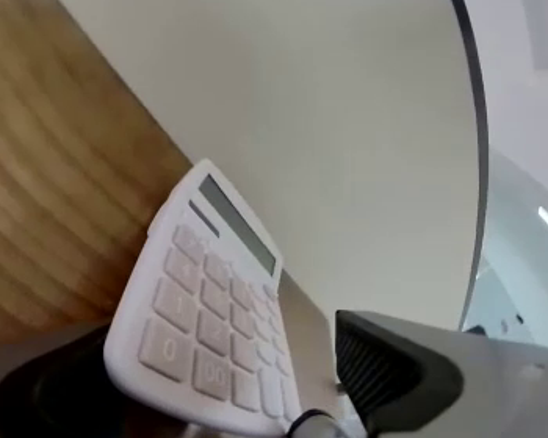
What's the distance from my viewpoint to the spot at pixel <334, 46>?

approx. 13.8 centimeters

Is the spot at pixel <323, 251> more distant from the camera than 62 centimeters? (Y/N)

N

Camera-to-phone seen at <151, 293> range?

I can't tell, because I don't see any phone.

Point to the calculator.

<205, 315>

